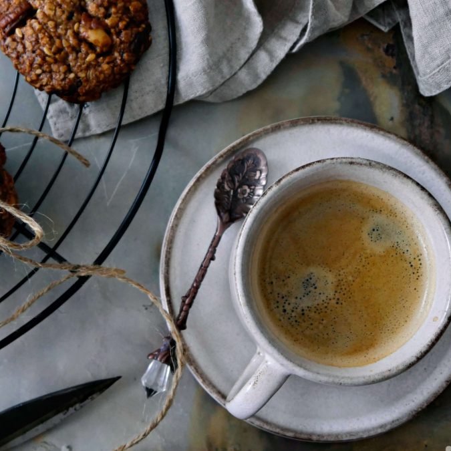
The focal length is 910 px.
Prompt: Measured side to side, is the white ceramic cup at [299, 366] larger than 200 mm? Answer yes or no.
Response: no

Prompt: Work out how long the ornate silver spoon at [228, 212] is. I need it in millimeters. Answer in a sentence.
Response: The length of the ornate silver spoon at [228, 212] is about 117 mm.

Prompt: Distance of the white ceramic cup at [299, 366] from the lens? I need it in millimeters. Answer in a sentence.
Response: Looking through the camera, the white ceramic cup at [299, 366] is about 350 mm away.

Prompt: Checking: how far is the ornate silver spoon at [228, 212] from the white ceramic cup at [299, 366]? I need it in millimeters. Answer in a sentence.
Response: From the ornate silver spoon at [228, 212] to the white ceramic cup at [299, 366] it is 78 mm.

